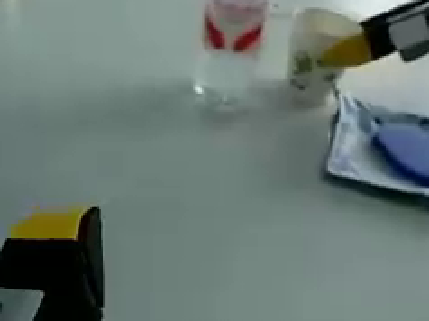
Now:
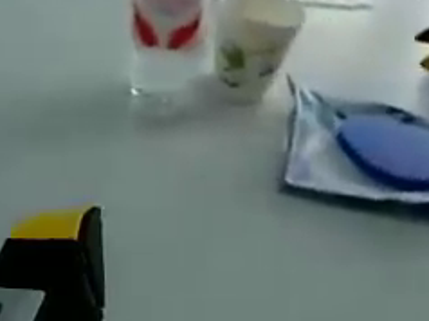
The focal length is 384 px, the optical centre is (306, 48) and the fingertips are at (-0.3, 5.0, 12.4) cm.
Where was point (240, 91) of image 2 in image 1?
[305, 93]
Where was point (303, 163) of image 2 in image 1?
[343, 158]
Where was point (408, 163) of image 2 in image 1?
out of view
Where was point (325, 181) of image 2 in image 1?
[361, 173]
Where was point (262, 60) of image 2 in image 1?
[326, 68]
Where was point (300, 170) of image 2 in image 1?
[340, 163]
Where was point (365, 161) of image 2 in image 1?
[396, 161]
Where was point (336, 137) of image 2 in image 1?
[372, 140]
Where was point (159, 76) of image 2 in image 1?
[223, 76]
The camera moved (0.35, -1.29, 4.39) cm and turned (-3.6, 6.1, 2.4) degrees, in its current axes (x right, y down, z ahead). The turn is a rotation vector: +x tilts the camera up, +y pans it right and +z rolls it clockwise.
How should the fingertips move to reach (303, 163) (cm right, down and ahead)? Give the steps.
Match in image 1: (343, 158)
Lens distortion: small
Without the rotation = (343, 158) rotated by (3.6, -6.1, -2.4) degrees = (306, 131)
Shift in y = 131 − 163 = -32 px
Pixels from centre = 131 − 48 = 83 px
Depth = (focal length × move down − pixels from centre × move ahead) / shift = (384 × (-1.29) − 83 × 4.39) / (-32) = (-495.36 − 364.37) / (-32) = -859.73 / (-32) = 26.9 cm
Right of the camera ≈ -0.2 cm
Down from the camera ≈ 8.3 cm
Offset = (right, down, depth) − fingertips = (-0.2, 8.3, 26.9) − (-0.3, 5.0, 12.4) = (0.1, 3.3, 14.5) cm
Between the fingers? no
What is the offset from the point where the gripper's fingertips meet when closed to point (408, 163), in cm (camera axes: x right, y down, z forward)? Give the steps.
Match in image 1: out of view, so can't triangulate
Depth by eye ≈ 29.3 cm
Right of the camera ≈ 8.2 cm
Down from the camera ≈ 9.3 cm
Offset = (right, down, depth) − fingertips = (8.2, 9.3, 29.3) − (-0.3, 5.0, 12.4) = (8.5, 4.3, 16.9) cm
Between the fingers? no
